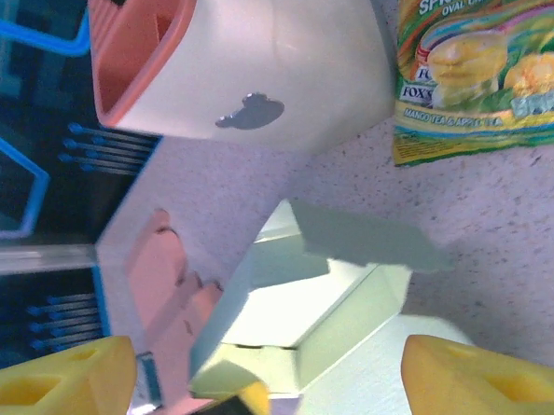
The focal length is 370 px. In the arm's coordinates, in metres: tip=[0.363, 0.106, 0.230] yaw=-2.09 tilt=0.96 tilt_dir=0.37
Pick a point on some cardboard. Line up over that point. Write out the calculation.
Cardboard: pixel (313, 266)
Spot straight below the gripper: (516, 287)
Error right in the picture ≈ -0.069 m
Error up in the picture ≈ 0.017 m
Picture right, in the arm's axes = (cos(yaw), sin(yaw)) = (cos(-2.09), sin(-2.09)) = (-0.496, -0.868)
Picture up, in the arm's axes = (-sin(yaw), cos(yaw)) = (0.868, -0.496)
Move = error right × picture right + error up × picture up = -0.069 × (-0.496, -0.868) + 0.017 × (0.868, -0.496) = (0.049, 0.051) m
New position = tip + move = (0.363, 0.106) + (0.049, 0.051) = (0.412, 0.157) m
Length of the move = √(0.049² + 0.051²) = 0.071 m
Lined up already (within 0.02 m)? 0.071 ≥ 0.02, so no
